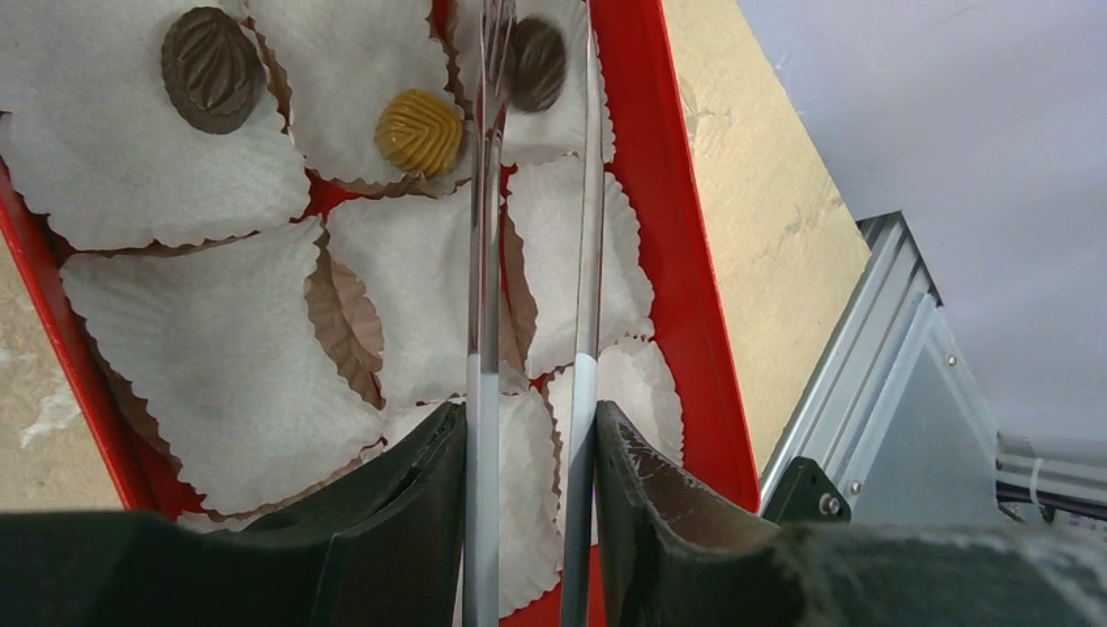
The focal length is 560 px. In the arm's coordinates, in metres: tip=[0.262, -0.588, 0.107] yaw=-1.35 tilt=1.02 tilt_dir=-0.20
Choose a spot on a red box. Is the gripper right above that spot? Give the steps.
Red box: at (652, 166)
Spot straight below the gripper: (532, 413)
Error right in the image ≈ 0.080 m
Error up in the image ≈ 0.093 m
Image right, in the arm's axes = (cos(yaw), sin(yaw)) = (cos(-1.35), sin(-1.35)) = (0.219, -0.976)
Image up, in the arm's axes = (-sin(yaw), cos(yaw)) = (0.976, 0.219)
Move = error right · image right + error up · image up = 0.080 · (0.219, -0.976) + 0.093 · (0.976, 0.219) = (0.108, -0.058) m
Goal = tip + move = (0.262, -0.588) + (0.108, -0.058) = (0.370, -0.646) m
Distance to move = √(0.108² + (-0.058)²) = 0.123 m
Lined up (within 0.02 m)? 0.123 ≥ 0.02, so no
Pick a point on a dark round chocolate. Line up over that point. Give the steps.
Dark round chocolate: at (213, 72)
Spot straight below the gripper: (532, 413)
Error right in the image ≈ -0.074 m
Error up in the image ≈ 0.100 m
Image right, in the arm's axes = (cos(yaw), sin(yaw)) = (cos(-1.35), sin(-1.35)) = (0.219, -0.976)
Image up, in the arm's axes = (-sin(yaw), cos(yaw)) = (0.976, 0.219)
Move = error right · image right + error up · image up = -0.074 · (0.219, -0.976) + 0.100 · (0.976, 0.219) = (0.081, 0.094) m
Goal = tip + move = (0.262, -0.588) + (0.081, 0.094) = (0.343, -0.494) m
Distance to move = √(0.081² + 0.094²) = 0.124 m
Lined up before the move (within 0.02 m)? 0.124 ≥ 0.02, so no
